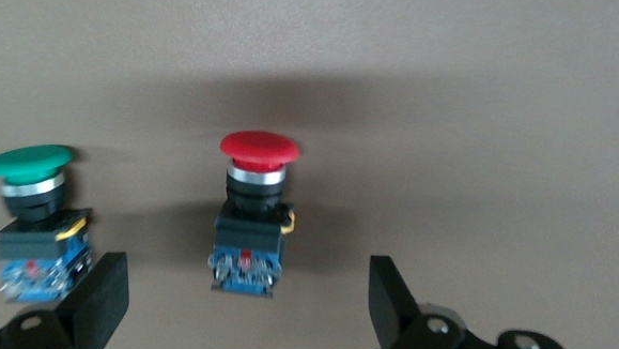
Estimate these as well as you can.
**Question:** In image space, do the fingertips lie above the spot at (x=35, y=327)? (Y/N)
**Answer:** Y

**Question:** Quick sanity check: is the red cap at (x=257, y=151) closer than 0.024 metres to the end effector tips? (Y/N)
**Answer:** N

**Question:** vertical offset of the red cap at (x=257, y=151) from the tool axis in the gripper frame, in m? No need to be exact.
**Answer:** 0.04 metres up

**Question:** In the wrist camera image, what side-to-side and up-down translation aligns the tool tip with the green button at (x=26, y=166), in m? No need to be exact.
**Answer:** 0.11 metres to the left, 0.03 metres up

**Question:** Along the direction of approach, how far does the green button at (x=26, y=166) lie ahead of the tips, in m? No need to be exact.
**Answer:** 0.04 metres

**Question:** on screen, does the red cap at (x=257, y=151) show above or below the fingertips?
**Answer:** above

